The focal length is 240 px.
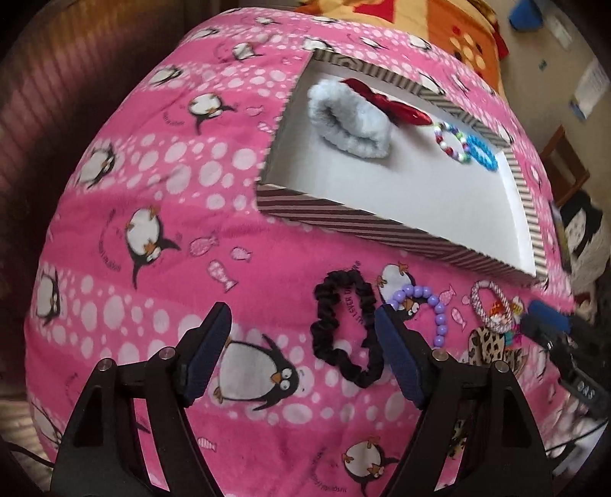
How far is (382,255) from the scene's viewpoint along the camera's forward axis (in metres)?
0.17

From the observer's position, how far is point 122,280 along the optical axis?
0.13 m

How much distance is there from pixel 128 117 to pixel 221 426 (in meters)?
0.29

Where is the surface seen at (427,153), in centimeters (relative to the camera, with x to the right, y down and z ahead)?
(14.1, -10.9, 22.1)

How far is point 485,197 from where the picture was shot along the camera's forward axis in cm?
22.3

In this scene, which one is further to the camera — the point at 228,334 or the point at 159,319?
the point at 159,319

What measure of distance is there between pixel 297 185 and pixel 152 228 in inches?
4.49

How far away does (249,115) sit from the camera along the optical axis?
19.1cm

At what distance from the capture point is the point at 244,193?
0.545 feet

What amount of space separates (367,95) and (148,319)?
0.907ft

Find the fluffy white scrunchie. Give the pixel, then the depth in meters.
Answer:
[349, 122], 0.171 meters

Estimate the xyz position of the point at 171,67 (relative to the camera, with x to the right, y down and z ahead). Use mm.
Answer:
(-168, -234, 198)

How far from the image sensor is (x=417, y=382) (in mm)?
63

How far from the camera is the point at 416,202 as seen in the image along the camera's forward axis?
0.19 m

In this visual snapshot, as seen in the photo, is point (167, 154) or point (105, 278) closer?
point (105, 278)

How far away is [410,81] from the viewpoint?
0.22 meters

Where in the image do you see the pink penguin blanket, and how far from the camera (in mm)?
[161,199], 153 mm

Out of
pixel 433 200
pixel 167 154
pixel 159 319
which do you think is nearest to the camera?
pixel 159 319

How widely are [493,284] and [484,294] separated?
15mm

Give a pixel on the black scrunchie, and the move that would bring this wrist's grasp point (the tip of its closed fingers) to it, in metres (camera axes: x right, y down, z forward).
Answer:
(346,332), offset (0.030, 0.019, 0.018)
